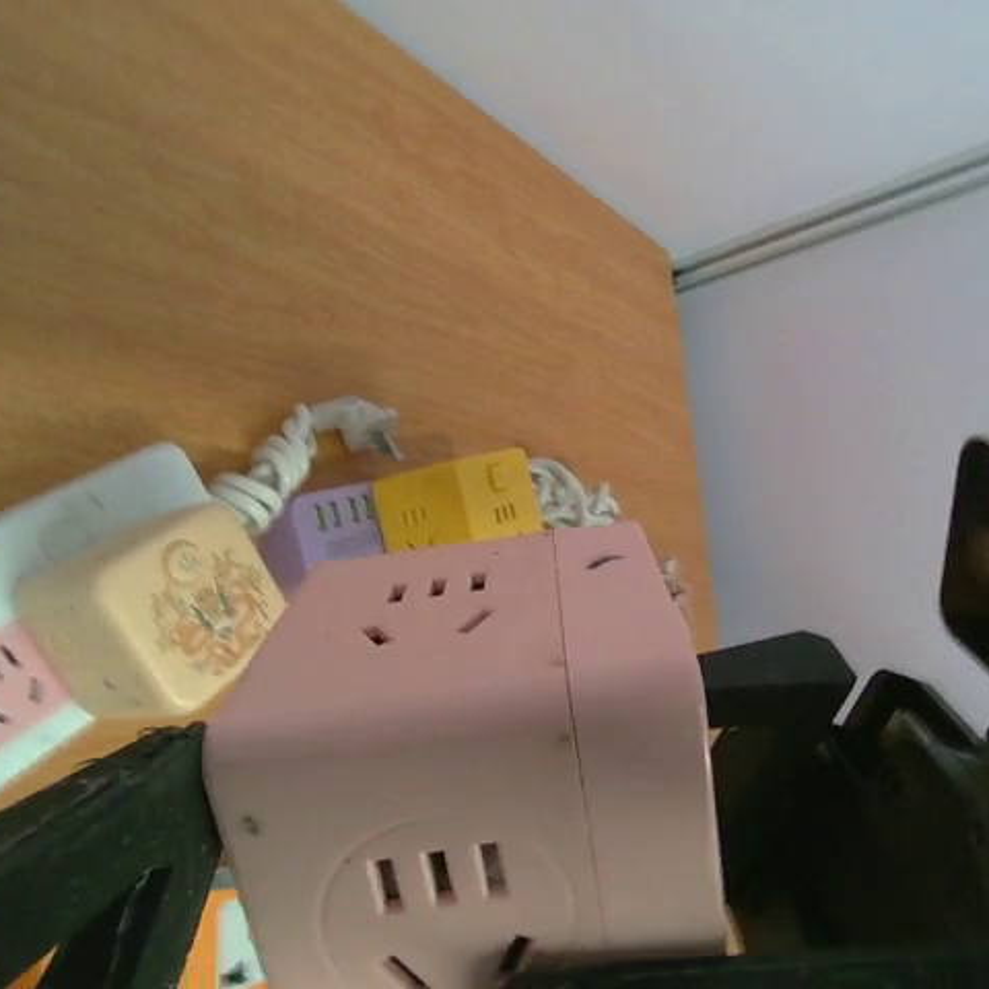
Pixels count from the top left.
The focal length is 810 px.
To drag the white adapter at pixel 9,711 toward the middle of the image, which side of it do you hold, right or left?
1. right
2. left
1
Which side of the pale yellow cube at pixel 151,619 needs a block so the pink adapter at pixel 458,767 can't slide sideways into it, left or right, from the camera's view?
1. right
2. left
1
An instruction says 'move ___ from the pink adapter at pixel 458,767 to reach the white adapter at pixel 9,711' in the camera's view. Which word would make it wrong, left or right?
1. right
2. left
1
Assuming identical actual sizes, which would cover more pixels: the white adapter at pixel 9,711 or the pink adapter at pixel 458,767?
1. the white adapter
2. the pink adapter
2
